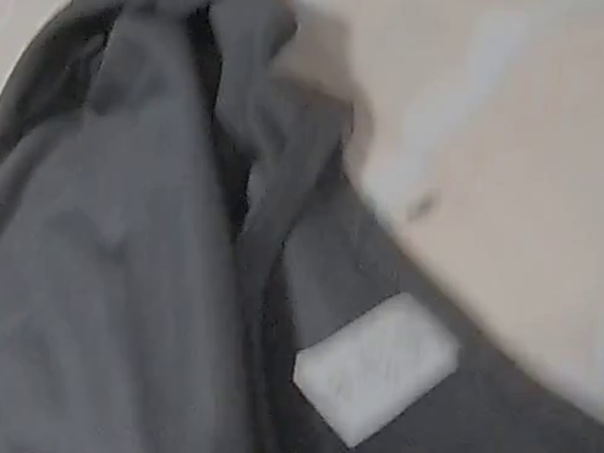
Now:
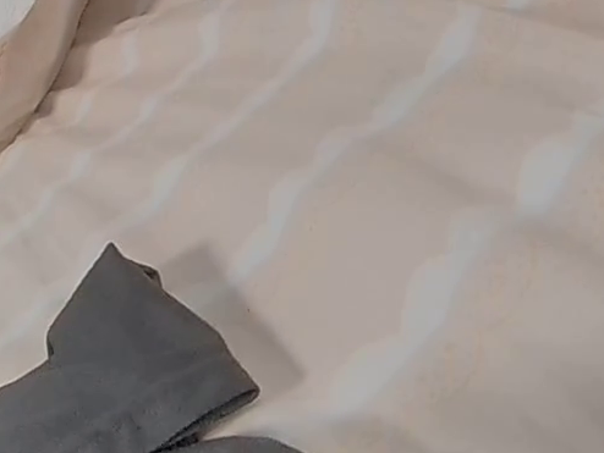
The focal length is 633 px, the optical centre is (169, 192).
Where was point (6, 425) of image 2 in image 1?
out of view
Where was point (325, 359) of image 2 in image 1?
out of view
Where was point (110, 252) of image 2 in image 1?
out of view
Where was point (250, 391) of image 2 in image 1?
out of view
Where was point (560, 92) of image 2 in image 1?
out of view
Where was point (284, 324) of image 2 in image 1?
out of view
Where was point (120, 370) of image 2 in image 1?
out of view
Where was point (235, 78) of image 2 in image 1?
out of view
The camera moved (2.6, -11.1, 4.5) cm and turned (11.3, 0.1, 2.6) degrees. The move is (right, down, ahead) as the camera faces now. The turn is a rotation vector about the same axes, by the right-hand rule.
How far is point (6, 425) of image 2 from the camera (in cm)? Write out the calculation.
Match in image 1: out of view, so can't triangulate
Depth by eye ≈ 20.8 cm
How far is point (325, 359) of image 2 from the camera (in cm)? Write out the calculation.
Match in image 1: out of view, so can't triangulate
Depth by eye ≈ 18.8 cm
